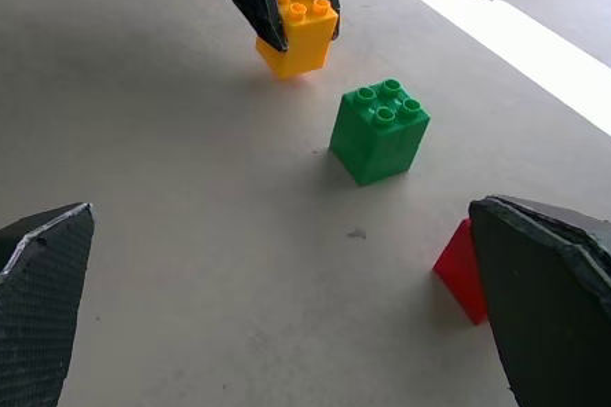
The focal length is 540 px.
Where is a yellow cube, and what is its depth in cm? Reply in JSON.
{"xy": [310, 17], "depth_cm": 29.4}
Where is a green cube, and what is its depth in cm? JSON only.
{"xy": [380, 124], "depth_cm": 24.7}
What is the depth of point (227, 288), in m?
0.23
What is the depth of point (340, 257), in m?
0.24
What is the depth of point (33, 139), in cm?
27.8
